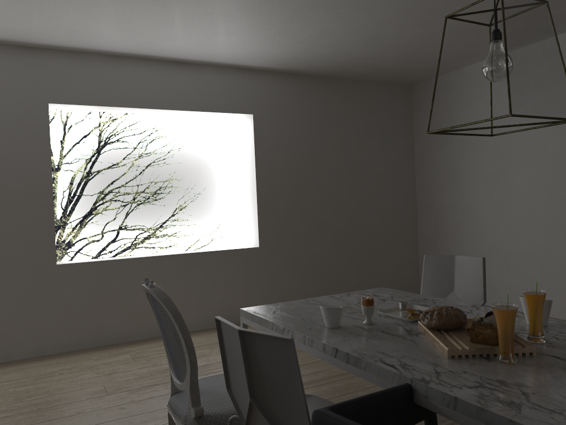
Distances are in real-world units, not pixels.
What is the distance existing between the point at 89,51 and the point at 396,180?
11.0ft

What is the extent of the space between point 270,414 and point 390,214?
14.2 feet

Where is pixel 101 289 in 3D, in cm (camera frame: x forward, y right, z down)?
(399, -147, 63)

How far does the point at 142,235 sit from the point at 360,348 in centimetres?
335

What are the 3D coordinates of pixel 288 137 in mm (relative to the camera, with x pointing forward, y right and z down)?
(4827, 52, -737)

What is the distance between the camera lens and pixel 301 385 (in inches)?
46.5

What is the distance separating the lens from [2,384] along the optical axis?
10.3ft

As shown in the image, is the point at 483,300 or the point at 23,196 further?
the point at 23,196

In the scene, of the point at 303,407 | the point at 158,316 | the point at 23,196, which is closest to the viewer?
the point at 303,407

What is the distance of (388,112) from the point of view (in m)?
5.43

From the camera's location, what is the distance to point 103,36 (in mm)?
3626

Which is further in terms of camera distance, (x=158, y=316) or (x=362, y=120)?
(x=362, y=120)

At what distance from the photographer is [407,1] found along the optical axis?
3.24 metres

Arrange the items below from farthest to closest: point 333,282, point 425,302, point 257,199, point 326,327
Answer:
point 333,282
point 257,199
point 425,302
point 326,327

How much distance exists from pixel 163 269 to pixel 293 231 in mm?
1320

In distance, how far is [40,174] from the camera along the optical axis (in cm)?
379

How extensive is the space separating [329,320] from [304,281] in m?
3.03

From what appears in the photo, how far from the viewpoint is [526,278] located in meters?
4.42

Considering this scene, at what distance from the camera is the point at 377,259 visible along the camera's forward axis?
5327 mm

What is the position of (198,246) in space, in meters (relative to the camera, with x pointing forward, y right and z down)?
(4.80, -0.83, 0.33)

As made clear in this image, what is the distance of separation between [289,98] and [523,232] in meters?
2.52

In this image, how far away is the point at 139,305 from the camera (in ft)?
13.6

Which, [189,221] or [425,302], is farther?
[189,221]
